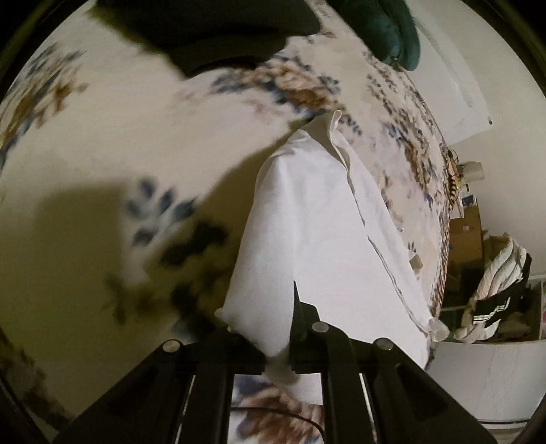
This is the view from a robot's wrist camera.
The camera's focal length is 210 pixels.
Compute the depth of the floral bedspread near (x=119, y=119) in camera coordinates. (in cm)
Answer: 12.7 cm.
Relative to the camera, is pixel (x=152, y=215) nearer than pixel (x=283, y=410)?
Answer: Yep.
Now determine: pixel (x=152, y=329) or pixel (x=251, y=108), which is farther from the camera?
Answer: Pixel (x=251, y=108).
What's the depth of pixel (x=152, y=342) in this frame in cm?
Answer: 12.4 cm.
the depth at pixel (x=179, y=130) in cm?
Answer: 15.6 cm.
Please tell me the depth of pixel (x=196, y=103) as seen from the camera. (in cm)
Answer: 16.5 cm.
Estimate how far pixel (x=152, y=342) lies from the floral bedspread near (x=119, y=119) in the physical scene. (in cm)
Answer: 18.5 cm.
